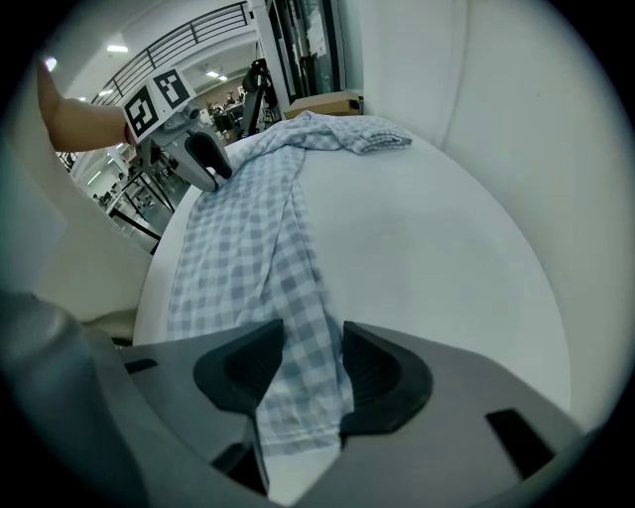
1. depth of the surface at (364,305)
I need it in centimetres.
11.1
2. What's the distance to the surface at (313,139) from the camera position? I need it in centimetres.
25.1
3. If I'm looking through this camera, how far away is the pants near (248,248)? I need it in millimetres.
147
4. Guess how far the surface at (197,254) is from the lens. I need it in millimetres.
160
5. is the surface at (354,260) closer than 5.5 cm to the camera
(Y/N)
N
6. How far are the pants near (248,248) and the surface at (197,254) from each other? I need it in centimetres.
7.9
